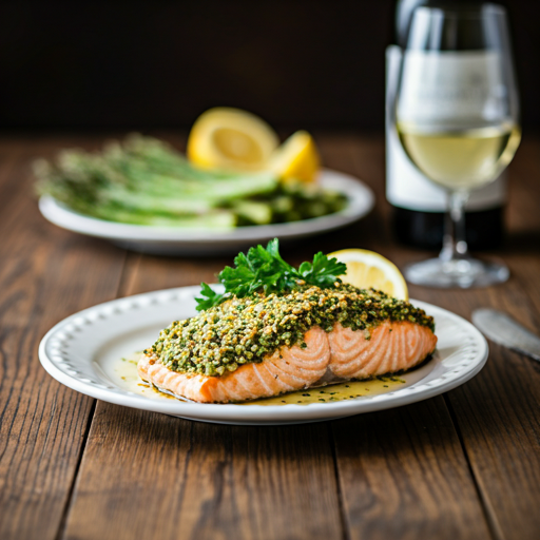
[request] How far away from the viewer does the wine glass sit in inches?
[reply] 34.5
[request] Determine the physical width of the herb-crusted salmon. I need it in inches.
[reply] 3.1
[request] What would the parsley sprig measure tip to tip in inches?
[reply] 3.3
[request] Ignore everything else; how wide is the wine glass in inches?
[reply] 3.5
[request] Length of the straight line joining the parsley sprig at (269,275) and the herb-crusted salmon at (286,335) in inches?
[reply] 2.5
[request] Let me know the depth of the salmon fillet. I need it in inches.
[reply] 24.5
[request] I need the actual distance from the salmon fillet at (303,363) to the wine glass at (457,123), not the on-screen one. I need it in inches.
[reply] 12.6
